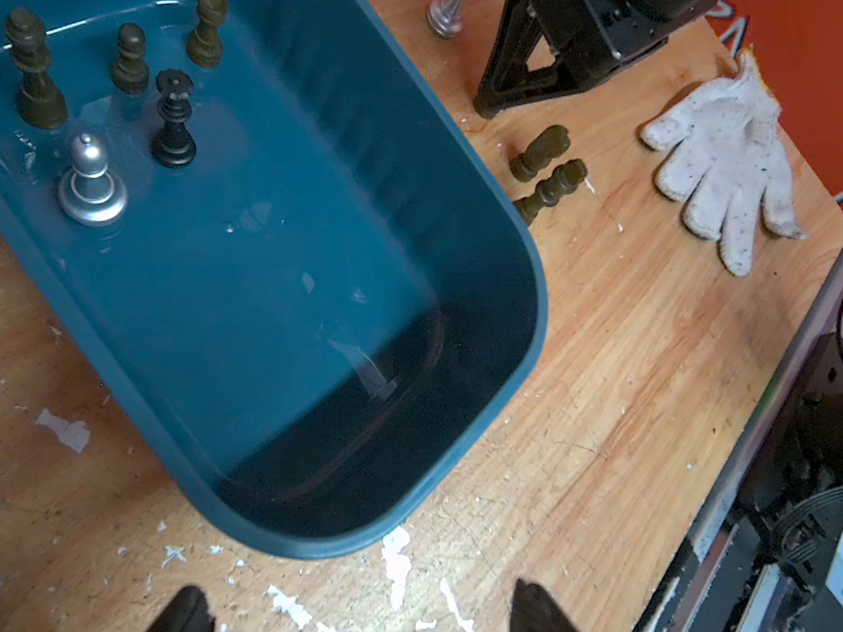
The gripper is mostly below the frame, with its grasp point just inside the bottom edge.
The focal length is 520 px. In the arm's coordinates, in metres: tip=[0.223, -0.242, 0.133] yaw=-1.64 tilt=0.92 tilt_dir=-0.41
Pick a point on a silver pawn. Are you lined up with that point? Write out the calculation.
Silver pawn: at (446, 21)
Spot straight below the gripper: (231, 570)
Offset right in the picture ≈ 0.111 m
Offset up in the picture ≈ 0.298 m
Picture right, in the arm's axes = (cos(yaw), sin(yaw)) = (cos(-1.64), sin(-1.64)) = (-0.069, -0.998)
Picture up, in the arm's axes = (-sin(yaw), cos(yaw)) = (0.998, -0.069)
Move = offset right · picture right + offset up · picture up = 0.111 · (-0.069, -0.998) + 0.298 · (0.998, -0.069) = (0.290, -0.131) m
New position = tip + move = (0.223, -0.242) + (0.290, -0.131) = (0.513, -0.373) m
Distance to move = √(0.290² + (-0.131)²) = 0.318 m
Lined up (within 0.02 m)? 0.318 ≥ 0.02, so no
